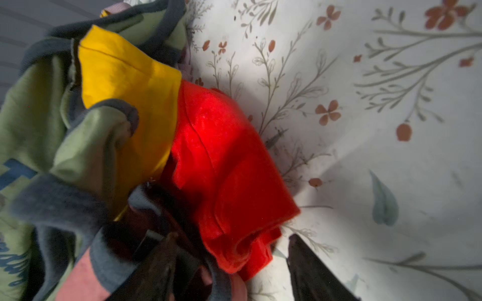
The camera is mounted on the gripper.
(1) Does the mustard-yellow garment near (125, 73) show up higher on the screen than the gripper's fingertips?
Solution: yes
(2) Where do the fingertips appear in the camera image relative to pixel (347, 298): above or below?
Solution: above
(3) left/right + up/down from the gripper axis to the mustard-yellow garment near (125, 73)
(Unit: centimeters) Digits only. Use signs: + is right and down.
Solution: [-7.5, -7.7]
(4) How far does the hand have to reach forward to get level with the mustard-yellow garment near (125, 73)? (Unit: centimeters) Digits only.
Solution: 7.0
